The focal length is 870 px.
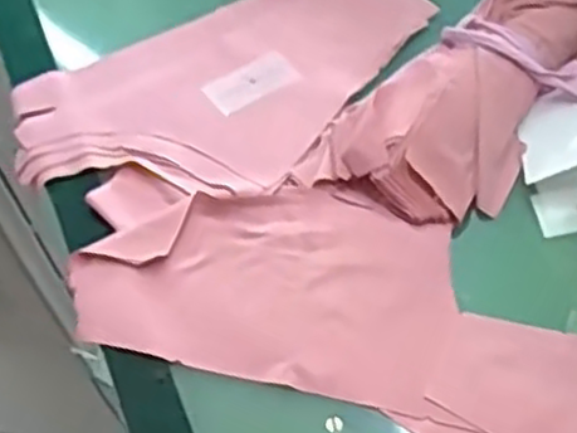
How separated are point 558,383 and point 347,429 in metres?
0.098

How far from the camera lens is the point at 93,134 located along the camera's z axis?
0.483 metres

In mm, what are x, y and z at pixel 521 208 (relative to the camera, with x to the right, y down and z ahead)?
(121, -4, 440)

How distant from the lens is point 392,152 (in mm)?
434

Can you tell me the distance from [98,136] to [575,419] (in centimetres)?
28.2

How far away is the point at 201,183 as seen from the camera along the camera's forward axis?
456 mm

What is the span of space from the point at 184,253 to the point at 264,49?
14.4 cm

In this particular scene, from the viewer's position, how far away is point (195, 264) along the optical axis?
0.434 metres

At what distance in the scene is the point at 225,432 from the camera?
382 millimetres

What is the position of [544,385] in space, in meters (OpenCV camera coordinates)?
(0.117, 0.077, 0.377)

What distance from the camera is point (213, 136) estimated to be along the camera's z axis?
0.481m

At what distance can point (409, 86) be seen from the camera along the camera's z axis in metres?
0.449

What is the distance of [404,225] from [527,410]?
11.5cm

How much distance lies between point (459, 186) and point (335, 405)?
0.420ft

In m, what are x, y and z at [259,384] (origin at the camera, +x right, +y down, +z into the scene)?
(-0.011, 0.076, 0.392)

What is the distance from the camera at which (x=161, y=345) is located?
40.7 centimetres

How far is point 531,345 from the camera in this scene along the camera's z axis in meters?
0.387

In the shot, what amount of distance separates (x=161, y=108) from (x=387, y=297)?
17.0cm
